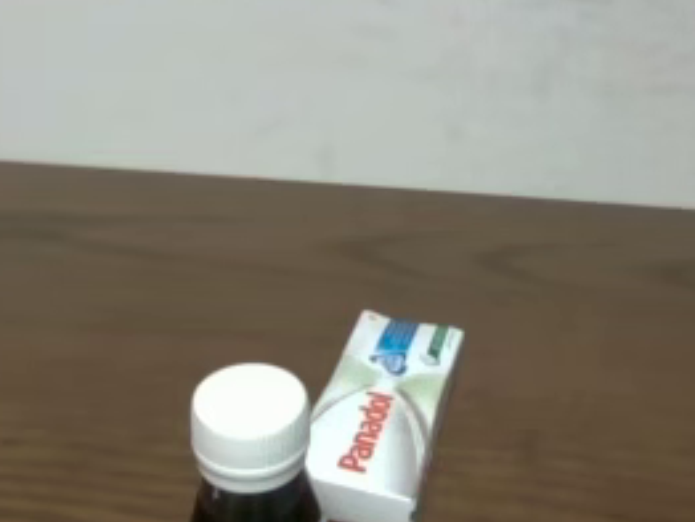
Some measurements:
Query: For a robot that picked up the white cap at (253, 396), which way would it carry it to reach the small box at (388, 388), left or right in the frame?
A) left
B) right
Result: B) right
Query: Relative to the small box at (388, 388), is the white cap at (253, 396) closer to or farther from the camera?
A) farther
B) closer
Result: B) closer
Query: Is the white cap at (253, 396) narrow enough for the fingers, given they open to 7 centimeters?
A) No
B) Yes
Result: B) Yes
